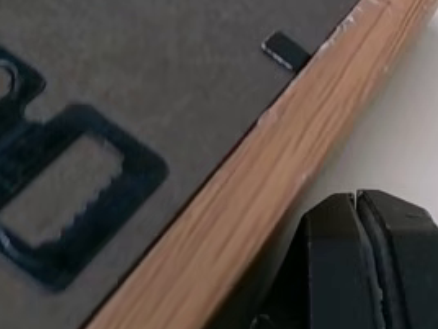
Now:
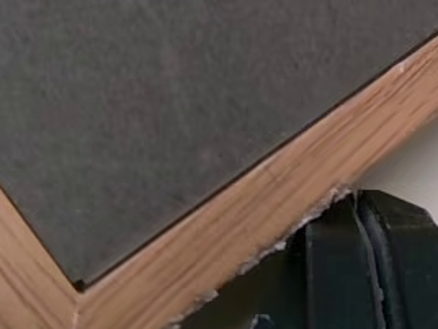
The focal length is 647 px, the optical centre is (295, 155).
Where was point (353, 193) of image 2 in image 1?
on the gripper
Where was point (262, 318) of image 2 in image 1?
on the gripper
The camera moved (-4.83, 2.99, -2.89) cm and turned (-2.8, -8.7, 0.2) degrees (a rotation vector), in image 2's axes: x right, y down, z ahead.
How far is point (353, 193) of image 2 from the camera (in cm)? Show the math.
Same point in image 1: it moves with the camera, so can't triangulate
Depth ≈ 9.0 cm
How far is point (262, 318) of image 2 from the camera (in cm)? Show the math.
Same point in image 1: it moves with the camera, so can't triangulate
Depth ≈ 7.0 cm
